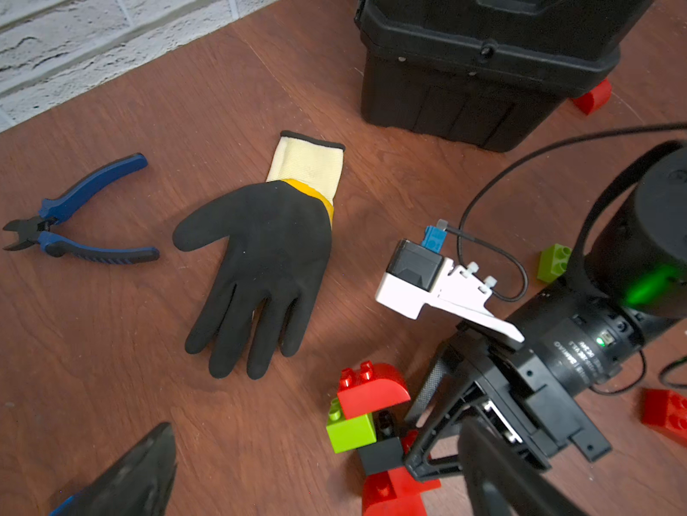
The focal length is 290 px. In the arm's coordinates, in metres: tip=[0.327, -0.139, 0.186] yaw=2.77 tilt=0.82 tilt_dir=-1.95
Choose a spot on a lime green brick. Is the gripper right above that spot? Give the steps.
Lime green brick: pixel (350, 432)
Where the gripper would land: (318, 397)
Error right in the image ≈ 0.022 m
Error up in the image ≈ -0.018 m
Image right, in the arm's axes = (cos(yaw), sin(yaw)) = (cos(2.77), sin(2.77)) = (-0.932, 0.363)
Image up, in the arm's axes = (-sin(yaw), cos(yaw)) = (-0.363, -0.932)
Move = error right × image right + error up × image up = 0.022 × (-0.932, 0.363) + (-0.018) × (-0.363, -0.932) = (-0.014, 0.025) m
Target = tip + move = (0.327, -0.139) + (-0.014, 0.025) = (0.313, -0.114) m
Distance to move = √((-0.014)² + 0.025²) = 0.029 m
Lined up (within 0.02 m)? 0.029 ≥ 0.02, so no
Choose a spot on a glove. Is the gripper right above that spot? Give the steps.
Glove: pixel (272, 217)
Where the gripper would land: (318, 397)
Error right in the image ≈ -0.045 m
Error up in the image ≈ 0.157 m
Image right, in the arm's axes = (cos(yaw), sin(yaw)) = (cos(2.77), sin(2.77)) = (-0.932, 0.363)
Image up, in the arm's axes = (-sin(yaw), cos(yaw)) = (-0.363, -0.932)
Move = error right × image right + error up × image up = -0.045 × (-0.932, 0.363) + 0.157 × (-0.363, -0.932) = (-0.015, -0.163) m
Target = tip + move = (0.327, -0.139) + (-0.015, -0.163) = (0.312, -0.302) m
Distance to move = √((-0.015)² + (-0.163)²) = 0.164 m
Lined up (within 0.02 m)? 0.164 ≥ 0.02, so no
